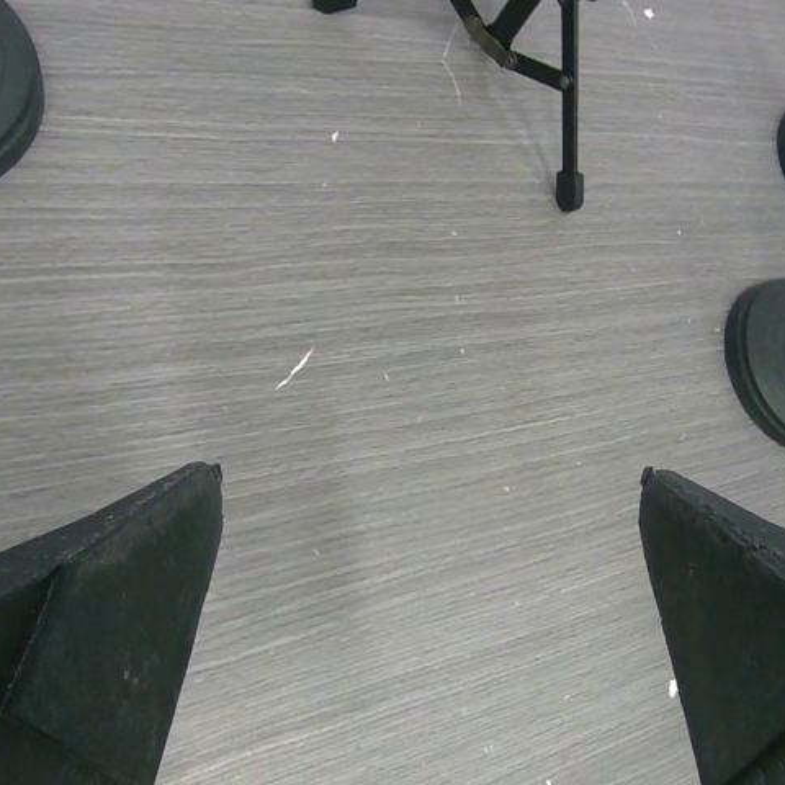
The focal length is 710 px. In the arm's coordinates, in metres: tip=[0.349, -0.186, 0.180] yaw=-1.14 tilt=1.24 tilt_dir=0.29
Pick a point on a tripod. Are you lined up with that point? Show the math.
Tripod: at (496, 33)
Going straight down, the gripper lands at: (278, 560)
Offset right in the picture ≈ 0.087 m
Offset up in the picture ≈ 0.278 m
Picture right, in the arm's axes = (cos(yaw), sin(yaw)) = (cos(-1.14), sin(-1.14)) = (0.418, -0.909)
Picture up, in the arm's axes = (-sin(yaw), cos(yaw)) = (0.909, 0.418)
Move = offset right × picture right + offset up × picture up = 0.087 × (0.418, -0.909) + 0.278 × (0.909, 0.418) = (0.289, 0.037) m
Target = tip + move = (0.349, -0.186) + (0.289, 0.037) = (0.638, -0.149) m
Distance to move = √(0.289² + 0.037²) = 0.291 m
Lined up (within 0.02 m)? 0.291 ≥ 0.02, so no
